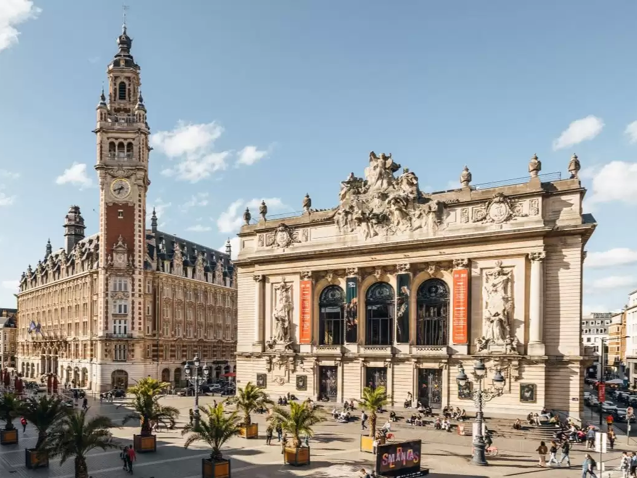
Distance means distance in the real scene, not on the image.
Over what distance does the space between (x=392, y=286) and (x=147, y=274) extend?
39403 mm

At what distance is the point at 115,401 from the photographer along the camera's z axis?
61104 mm

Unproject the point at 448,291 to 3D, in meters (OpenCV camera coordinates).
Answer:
(10.57, 4.35, 48.77)

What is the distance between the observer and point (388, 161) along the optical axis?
170ft

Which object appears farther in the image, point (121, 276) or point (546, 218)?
point (121, 276)

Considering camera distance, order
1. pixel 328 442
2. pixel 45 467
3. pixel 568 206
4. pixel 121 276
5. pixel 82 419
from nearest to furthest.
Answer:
pixel 82 419, pixel 45 467, pixel 328 442, pixel 568 206, pixel 121 276

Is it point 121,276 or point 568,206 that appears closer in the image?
point 568,206

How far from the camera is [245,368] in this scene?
5723cm

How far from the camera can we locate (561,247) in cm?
4558

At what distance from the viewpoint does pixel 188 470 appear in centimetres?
2901

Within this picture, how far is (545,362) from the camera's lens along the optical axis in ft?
145

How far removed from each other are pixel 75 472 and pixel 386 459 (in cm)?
1413

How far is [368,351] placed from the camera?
50556mm

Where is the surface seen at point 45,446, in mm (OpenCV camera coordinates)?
(-12025, 9191, 23330)

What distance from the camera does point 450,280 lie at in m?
48.4

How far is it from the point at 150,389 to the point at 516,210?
101 feet

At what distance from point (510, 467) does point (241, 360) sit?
101 feet

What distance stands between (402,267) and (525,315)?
10.1 m

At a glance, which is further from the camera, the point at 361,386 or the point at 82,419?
the point at 361,386

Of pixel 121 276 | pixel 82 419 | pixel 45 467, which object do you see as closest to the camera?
pixel 82 419

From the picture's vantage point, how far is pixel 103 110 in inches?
2855

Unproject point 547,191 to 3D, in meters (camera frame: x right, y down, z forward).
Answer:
(17.15, -3.63, 45.92)

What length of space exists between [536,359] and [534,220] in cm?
1043
